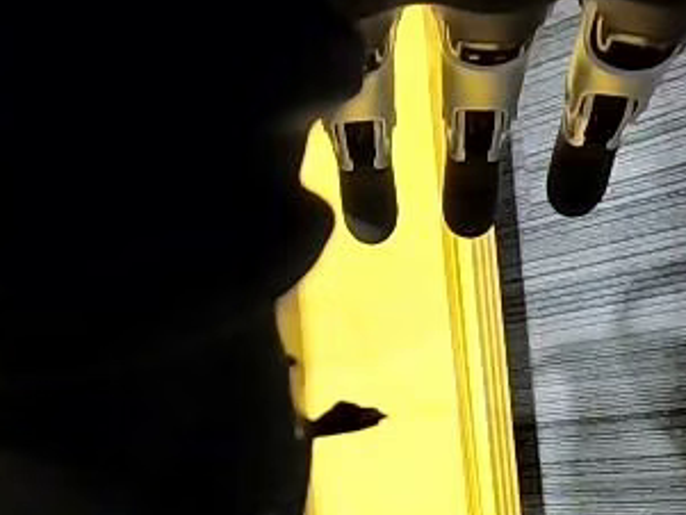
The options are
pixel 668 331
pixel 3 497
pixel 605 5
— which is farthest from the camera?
pixel 668 331

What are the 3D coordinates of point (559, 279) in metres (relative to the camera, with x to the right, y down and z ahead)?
(0.172, 0.016, 0.532)

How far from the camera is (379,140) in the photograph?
15.1 cm

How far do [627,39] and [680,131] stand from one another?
0.44m

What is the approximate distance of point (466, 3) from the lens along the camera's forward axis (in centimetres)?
7.9

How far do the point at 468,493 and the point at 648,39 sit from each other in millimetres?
320

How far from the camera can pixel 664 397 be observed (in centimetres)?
47.6

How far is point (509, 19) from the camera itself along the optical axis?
0.346 ft

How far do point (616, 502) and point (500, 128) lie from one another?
436mm

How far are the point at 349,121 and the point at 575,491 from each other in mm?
453

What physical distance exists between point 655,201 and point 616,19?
0.44m

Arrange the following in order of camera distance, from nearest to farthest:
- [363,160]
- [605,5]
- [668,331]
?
[605,5] → [363,160] → [668,331]

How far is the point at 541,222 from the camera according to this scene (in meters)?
0.54

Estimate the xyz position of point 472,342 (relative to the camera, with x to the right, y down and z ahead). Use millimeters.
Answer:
(75, 49, 390)

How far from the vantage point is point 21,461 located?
6.0cm

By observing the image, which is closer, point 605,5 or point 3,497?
point 3,497

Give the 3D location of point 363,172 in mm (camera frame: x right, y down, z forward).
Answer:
(5, -19, 155)

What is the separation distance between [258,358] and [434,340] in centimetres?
32.9

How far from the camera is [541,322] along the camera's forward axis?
0.54 meters

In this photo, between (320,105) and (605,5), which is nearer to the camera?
(320,105)

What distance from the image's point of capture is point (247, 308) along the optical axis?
0.213ft

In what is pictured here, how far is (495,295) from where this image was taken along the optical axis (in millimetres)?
418

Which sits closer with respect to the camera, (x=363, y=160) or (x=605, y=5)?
(x=605, y=5)
